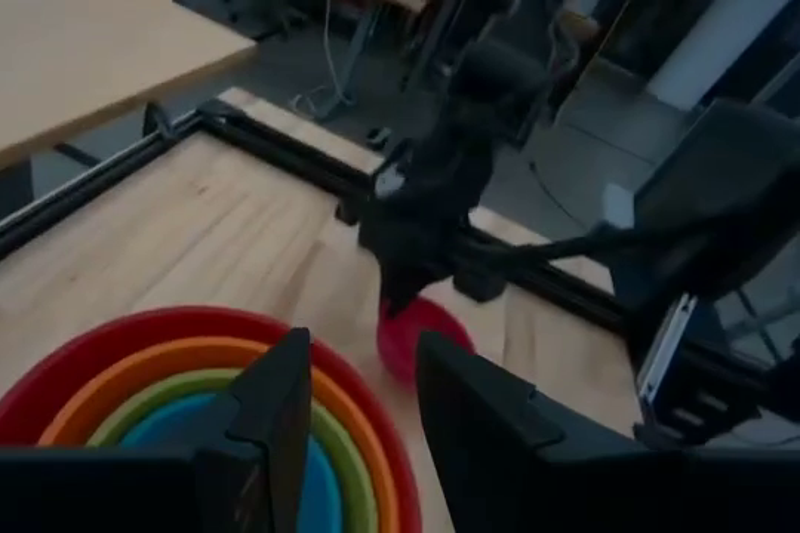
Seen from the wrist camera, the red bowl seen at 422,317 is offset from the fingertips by 9.2 centimeters right.
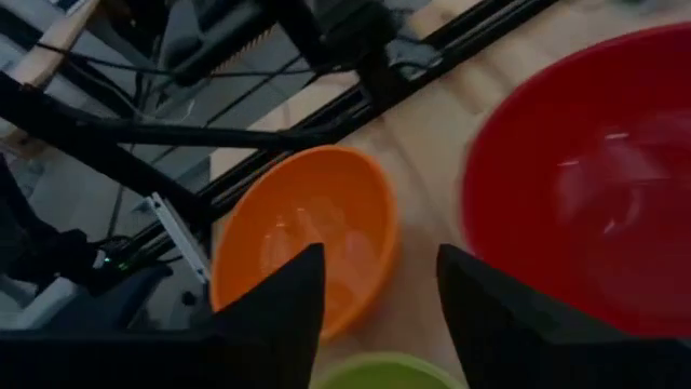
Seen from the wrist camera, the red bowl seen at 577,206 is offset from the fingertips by 19.4 centimeters right.
